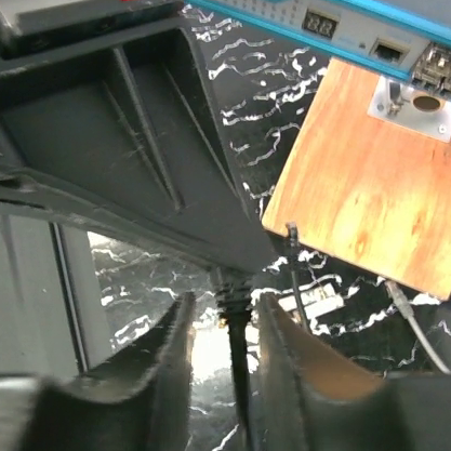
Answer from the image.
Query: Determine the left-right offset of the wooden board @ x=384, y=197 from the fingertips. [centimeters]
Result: 17.8 cm to the right
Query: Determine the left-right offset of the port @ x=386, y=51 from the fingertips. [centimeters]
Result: 7.8 cm to the right
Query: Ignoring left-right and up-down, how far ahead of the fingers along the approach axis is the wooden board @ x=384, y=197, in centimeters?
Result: Approximately 27.3 cm
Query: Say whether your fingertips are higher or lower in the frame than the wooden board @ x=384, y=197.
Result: Lower
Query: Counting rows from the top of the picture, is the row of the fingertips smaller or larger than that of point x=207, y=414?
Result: Smaller
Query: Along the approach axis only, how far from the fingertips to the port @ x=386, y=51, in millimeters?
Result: Approximately 123 mm
